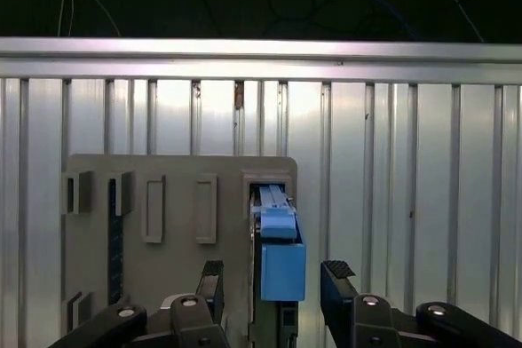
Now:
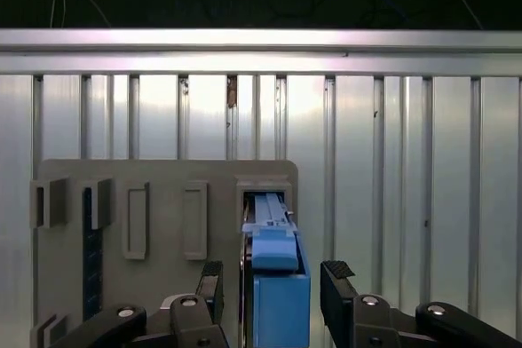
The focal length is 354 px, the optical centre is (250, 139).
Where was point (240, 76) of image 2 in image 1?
[246, 82]
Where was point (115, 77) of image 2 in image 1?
[135, 82]
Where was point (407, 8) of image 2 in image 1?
[404, 13]
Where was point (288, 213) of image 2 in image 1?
[288, 199]
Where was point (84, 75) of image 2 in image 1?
[108, 79]
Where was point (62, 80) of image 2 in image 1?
[88, 83]
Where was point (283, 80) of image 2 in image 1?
[285, 85]
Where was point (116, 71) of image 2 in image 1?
[136, 76]
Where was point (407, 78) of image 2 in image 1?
[395, 85]
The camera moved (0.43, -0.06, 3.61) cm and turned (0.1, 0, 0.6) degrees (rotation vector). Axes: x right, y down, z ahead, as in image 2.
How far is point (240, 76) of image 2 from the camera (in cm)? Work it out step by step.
Same point in image 1: (246, 82)
Lens distortion: small
Without the rotation = (246, 82) rotated by (-0.1, 0, -0.6) degrees = (245, 83)
Shift in y = 83 − 76 = 7 px, too small to triangulate
Depth ≈ 28.7 cm
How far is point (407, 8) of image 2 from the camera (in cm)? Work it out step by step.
Same point in image 1: (404, 13)
Lens distortion: small
Without the rotation = (404, 13) rotated by (-0.1, 0, -0.6) degrees = (403, 12)
Shift in x = 403 − 407 = -4 px, too small to triangulate
Depth ≈ 109.3 cm
